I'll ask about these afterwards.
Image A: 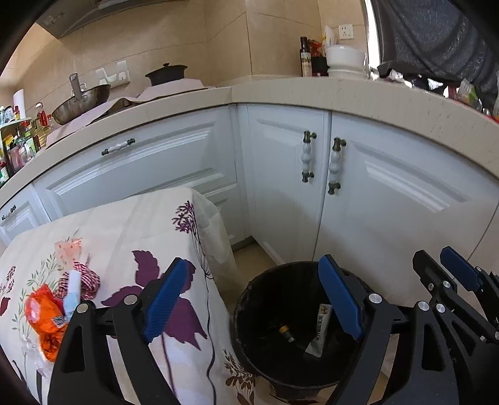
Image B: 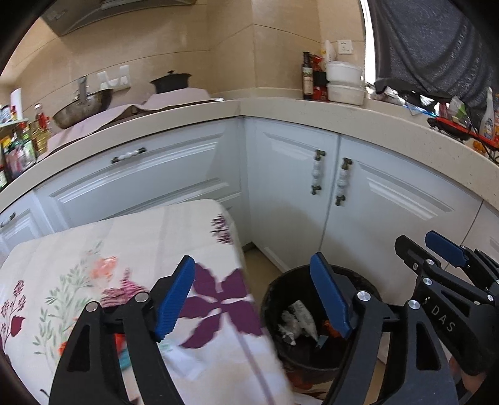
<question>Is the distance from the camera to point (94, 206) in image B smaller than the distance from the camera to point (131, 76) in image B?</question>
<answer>Yes.</answer>
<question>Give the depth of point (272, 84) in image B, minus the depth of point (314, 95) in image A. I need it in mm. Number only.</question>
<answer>416</answer>
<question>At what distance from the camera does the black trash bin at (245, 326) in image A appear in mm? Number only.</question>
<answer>318</answer>
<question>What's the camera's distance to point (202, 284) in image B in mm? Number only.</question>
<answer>212</answer>
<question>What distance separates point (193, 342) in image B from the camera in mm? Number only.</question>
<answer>150</answer>
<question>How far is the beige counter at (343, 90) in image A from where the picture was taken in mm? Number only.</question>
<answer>241</answer>
